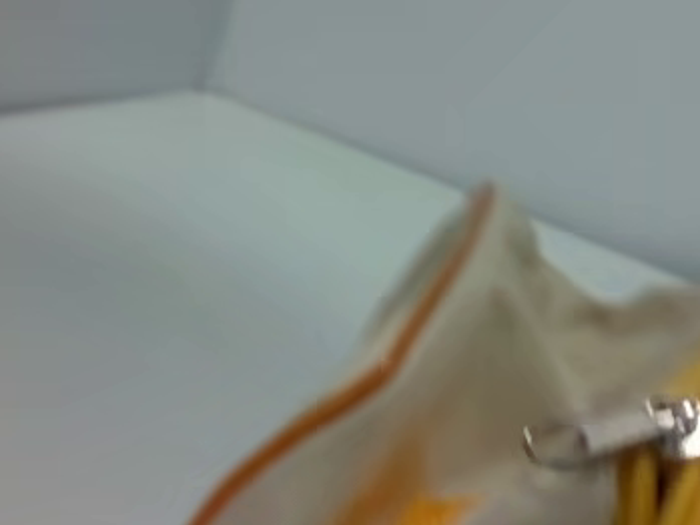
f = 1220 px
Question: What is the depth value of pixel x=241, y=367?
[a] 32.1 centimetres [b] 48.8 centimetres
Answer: [b] 48.8 centimetres

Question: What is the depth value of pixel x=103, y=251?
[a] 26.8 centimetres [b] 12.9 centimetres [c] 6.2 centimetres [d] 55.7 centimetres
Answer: [d] 55.7 centimetres

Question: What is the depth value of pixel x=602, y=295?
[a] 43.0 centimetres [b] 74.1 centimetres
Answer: [b] 74.1 centimetres

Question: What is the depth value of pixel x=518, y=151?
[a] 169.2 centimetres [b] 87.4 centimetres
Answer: [b] 87.4 centimetres

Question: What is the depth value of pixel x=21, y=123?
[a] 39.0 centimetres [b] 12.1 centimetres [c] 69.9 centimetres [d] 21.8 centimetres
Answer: [c] 69.9 centimetres

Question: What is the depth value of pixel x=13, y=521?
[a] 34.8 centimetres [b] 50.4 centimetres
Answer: [a] 34.8 centimetres

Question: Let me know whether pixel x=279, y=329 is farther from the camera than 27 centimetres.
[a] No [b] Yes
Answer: [b] Yes

